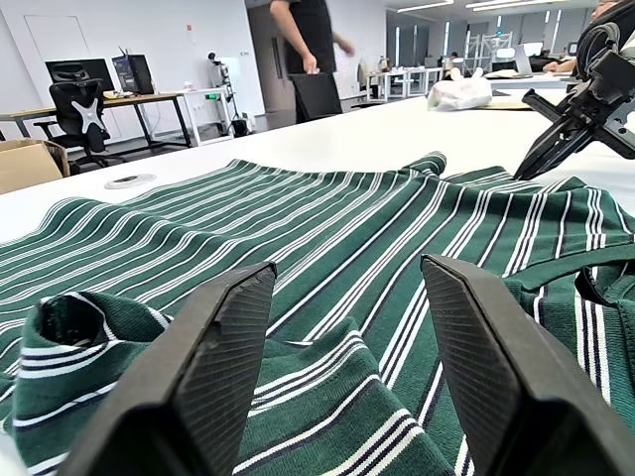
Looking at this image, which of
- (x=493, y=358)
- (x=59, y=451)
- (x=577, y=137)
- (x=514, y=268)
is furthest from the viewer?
(x=577, y=137)

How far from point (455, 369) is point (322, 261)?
0.169 m

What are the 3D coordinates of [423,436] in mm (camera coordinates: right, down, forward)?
(35, 68, 112)

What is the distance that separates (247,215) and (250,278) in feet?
0.870

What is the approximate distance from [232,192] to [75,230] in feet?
0.574

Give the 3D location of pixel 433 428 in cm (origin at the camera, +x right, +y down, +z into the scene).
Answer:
(4.2, 6.9, 12.0)

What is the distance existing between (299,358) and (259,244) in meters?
0.137

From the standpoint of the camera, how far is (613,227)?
23.2 cm

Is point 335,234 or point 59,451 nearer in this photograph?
point 59,451

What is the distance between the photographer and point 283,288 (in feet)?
0.693

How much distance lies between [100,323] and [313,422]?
10.4 centimetres

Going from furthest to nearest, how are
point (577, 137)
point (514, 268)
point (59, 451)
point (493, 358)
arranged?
point (577, 137) → point (514, 268) → point (59, 451) → point (493, 358)

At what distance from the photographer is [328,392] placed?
5.28 inches

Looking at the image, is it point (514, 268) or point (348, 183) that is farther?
point (348, 183)

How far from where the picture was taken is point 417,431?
11.3cm

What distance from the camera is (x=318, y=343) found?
0.529 feet

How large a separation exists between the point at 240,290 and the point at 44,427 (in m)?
0.111

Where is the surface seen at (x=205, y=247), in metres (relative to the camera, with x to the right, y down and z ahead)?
(-0.107, -0.006, 0.263)

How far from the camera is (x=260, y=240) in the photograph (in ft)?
0.893

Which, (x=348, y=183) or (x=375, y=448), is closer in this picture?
(x=375, y=448)

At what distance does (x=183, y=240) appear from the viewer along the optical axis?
10.93 inches

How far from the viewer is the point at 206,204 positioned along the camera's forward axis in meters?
0.374

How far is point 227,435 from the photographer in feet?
0.221
